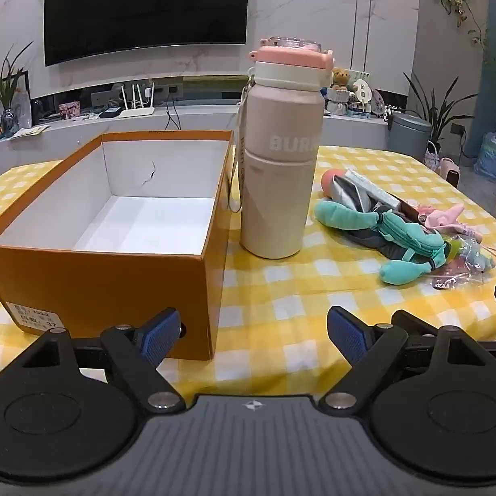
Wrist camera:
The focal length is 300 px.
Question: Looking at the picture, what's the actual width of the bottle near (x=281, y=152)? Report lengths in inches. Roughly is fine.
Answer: 3

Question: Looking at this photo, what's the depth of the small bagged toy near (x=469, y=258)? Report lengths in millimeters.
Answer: 324

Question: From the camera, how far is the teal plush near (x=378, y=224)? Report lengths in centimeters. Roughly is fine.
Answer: 37

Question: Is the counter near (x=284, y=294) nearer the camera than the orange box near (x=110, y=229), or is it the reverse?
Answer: counter

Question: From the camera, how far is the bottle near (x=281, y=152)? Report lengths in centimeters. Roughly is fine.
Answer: 27

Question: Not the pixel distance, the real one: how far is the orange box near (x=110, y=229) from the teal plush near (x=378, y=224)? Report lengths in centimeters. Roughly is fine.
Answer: 35

